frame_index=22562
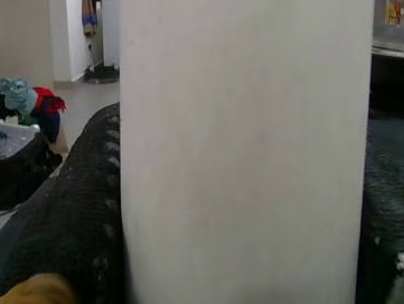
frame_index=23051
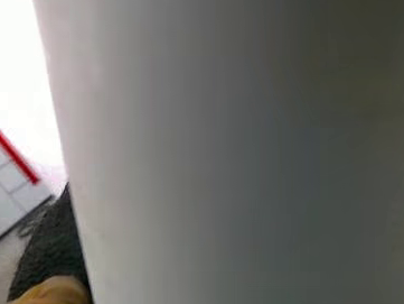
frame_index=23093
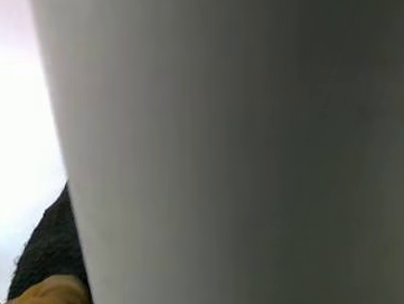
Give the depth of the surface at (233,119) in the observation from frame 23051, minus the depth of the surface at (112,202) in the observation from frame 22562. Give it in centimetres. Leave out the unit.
-2.1
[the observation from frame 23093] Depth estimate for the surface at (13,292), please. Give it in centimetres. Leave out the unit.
7.3
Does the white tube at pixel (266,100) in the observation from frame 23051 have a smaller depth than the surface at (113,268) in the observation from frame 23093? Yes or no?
yes
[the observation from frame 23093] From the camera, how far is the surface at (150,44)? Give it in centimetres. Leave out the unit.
4.5
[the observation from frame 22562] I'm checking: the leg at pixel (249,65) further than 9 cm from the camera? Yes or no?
no
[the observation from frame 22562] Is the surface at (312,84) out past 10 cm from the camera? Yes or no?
no
